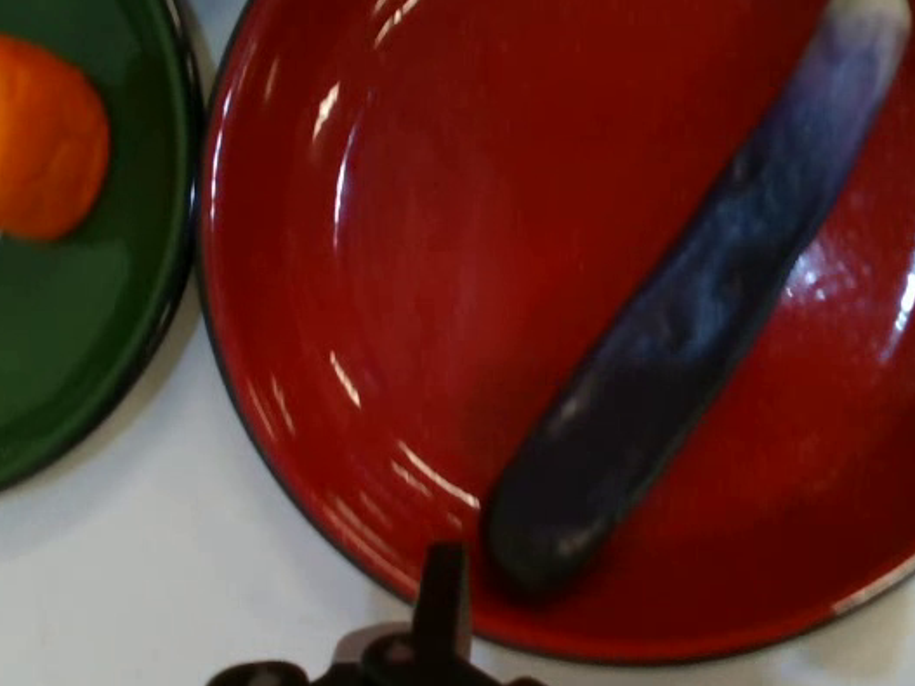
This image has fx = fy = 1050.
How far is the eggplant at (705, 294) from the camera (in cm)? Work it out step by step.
Physical size ~ 18.7 cm
Endpoints: (507, 581), (909, 3)
Size in pixels = sqrt((909 - 507)**2 + (581 - 3)**2) = 704 px
Distance from the camera = focal length * physical size / size in pixels = 1050 * 18.7 / 704 = 27.9 cm
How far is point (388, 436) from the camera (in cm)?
32.9
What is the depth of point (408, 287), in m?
0.332
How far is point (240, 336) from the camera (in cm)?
30.8
